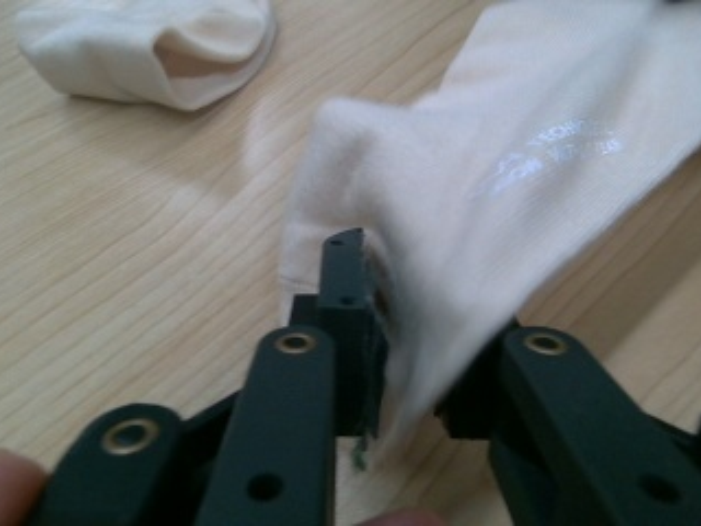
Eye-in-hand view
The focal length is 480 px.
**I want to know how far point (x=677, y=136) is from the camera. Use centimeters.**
8.8

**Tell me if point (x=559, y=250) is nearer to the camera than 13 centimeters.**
Yes

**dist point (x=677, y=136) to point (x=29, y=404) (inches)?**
6.5

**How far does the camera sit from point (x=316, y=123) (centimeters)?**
11.5

